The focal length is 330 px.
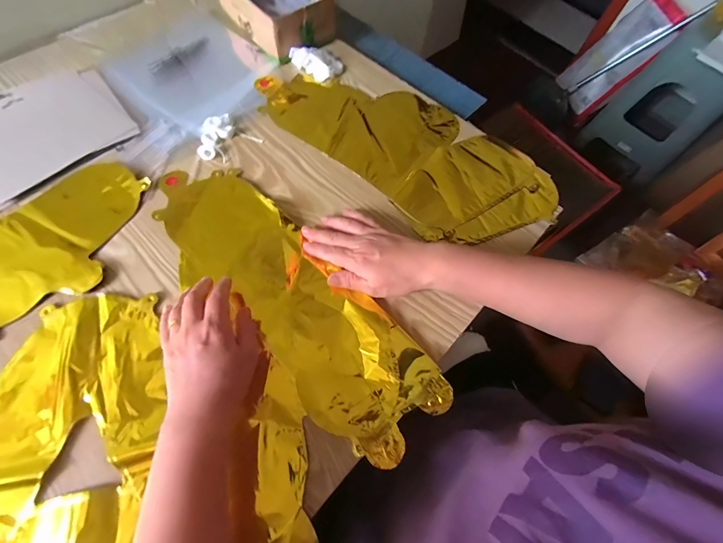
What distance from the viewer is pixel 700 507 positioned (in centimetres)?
16.5

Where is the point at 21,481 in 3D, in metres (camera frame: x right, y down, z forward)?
(-0.303, 0.187, 0.292)

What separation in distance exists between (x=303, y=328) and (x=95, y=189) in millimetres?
337

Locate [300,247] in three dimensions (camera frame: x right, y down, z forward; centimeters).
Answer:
(-7.7, -3.0, 41.3)

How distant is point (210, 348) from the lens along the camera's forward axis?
293mm

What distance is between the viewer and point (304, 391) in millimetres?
341

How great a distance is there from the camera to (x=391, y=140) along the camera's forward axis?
49.9 cm

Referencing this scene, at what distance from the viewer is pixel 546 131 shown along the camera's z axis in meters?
0.876

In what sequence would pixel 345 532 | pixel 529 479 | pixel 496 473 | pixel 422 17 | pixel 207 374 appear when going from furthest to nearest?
pixel 422 17 → pixel 345 532 → pixel 207 374 → pixel 496 473 → pixel 529 479

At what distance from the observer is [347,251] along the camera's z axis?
37.5 cm

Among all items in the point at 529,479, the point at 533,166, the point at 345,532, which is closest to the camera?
the point at 529,479

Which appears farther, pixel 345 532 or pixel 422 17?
pixel 422 17

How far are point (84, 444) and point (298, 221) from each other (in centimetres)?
31.6

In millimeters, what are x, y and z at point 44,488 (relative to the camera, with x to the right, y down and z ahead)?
(-286, 196, 297)

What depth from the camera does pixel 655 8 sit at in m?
1.636

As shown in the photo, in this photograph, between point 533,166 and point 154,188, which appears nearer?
point 154,188

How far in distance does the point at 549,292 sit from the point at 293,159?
14.61 inches

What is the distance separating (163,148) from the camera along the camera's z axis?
469 mm

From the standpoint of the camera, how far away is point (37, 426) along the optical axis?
311 millimetres

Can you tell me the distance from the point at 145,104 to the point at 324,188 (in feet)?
1.021

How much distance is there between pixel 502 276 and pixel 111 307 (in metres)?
0.428

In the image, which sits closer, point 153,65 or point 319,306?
point 319,306

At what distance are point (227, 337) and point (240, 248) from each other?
0.463ft
